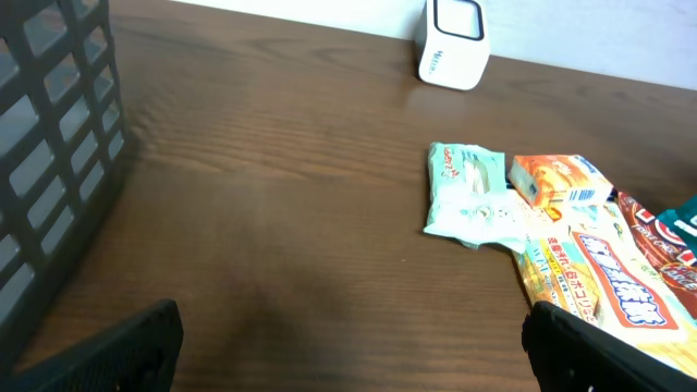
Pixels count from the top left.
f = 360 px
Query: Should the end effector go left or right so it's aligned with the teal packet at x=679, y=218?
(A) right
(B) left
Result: (A)
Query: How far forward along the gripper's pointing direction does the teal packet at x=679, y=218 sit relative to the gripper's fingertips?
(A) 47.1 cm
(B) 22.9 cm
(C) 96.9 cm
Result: (B)
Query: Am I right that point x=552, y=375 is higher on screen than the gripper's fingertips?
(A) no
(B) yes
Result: (A)
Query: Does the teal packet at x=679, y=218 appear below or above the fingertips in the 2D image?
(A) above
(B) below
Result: (A)
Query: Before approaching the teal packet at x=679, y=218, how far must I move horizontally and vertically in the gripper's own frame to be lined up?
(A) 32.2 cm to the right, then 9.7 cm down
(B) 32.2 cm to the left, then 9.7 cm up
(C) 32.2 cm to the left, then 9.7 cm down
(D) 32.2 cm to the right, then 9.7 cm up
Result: (A)
